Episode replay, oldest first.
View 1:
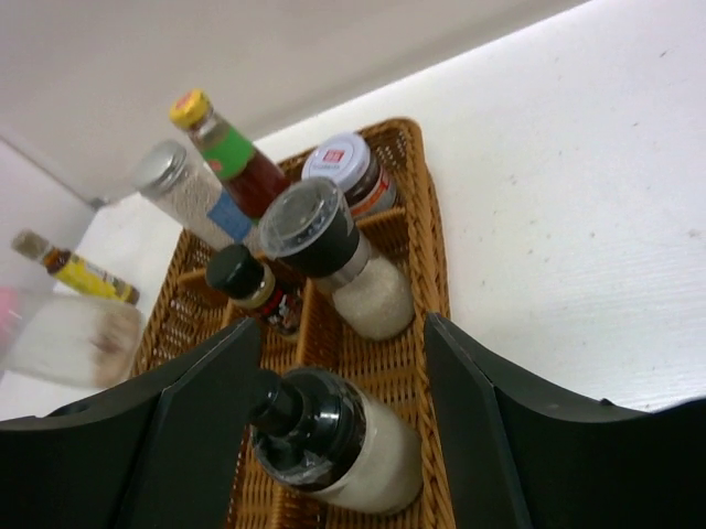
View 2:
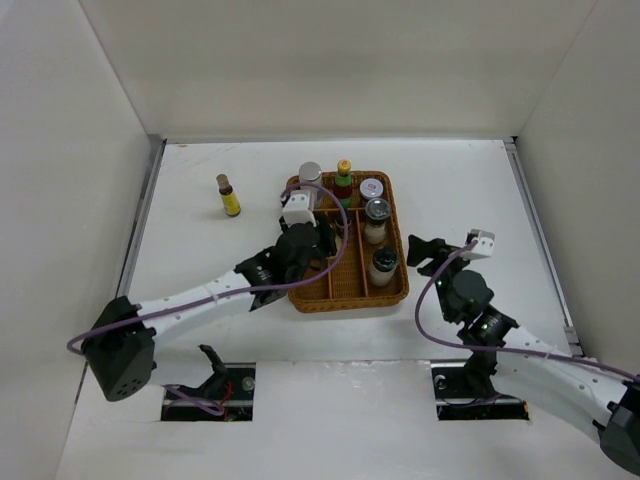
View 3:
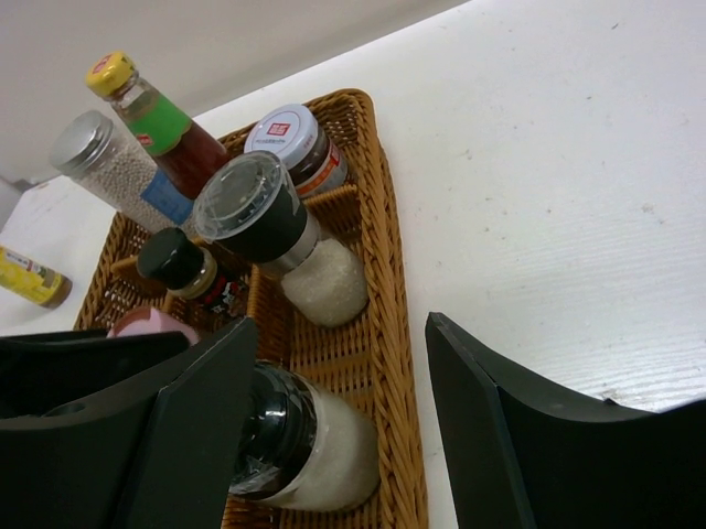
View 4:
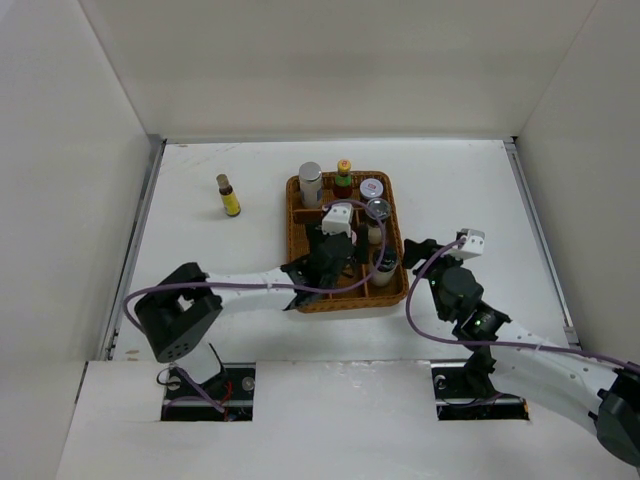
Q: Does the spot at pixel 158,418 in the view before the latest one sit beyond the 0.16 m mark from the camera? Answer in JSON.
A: {"value": false}
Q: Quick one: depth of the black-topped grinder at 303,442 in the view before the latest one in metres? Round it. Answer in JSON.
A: {"value_m": 0.19}
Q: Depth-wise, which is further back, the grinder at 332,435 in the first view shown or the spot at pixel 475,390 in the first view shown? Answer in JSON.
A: {"value": "grinder at 332,435 in the first view shown"}
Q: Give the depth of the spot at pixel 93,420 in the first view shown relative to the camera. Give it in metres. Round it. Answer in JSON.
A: {"value_m": 0.06}
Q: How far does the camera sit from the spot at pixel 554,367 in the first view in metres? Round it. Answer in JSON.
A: {"value_m": 0.29}
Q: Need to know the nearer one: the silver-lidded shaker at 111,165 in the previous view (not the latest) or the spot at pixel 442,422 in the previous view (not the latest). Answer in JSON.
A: {"value": "spot at pixel 442,422 in the previous view (not the latest)"}
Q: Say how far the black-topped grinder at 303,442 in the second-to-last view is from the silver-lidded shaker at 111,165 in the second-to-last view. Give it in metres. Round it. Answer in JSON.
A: {"value_m": 0.29}
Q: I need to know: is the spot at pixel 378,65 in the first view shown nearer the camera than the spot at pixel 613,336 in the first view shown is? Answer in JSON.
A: {"value": false}
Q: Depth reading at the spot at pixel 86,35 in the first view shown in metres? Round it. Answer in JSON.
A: {"value_m": 0.59}
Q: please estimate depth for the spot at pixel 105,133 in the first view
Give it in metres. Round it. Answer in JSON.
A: {"value_m": 0.74}
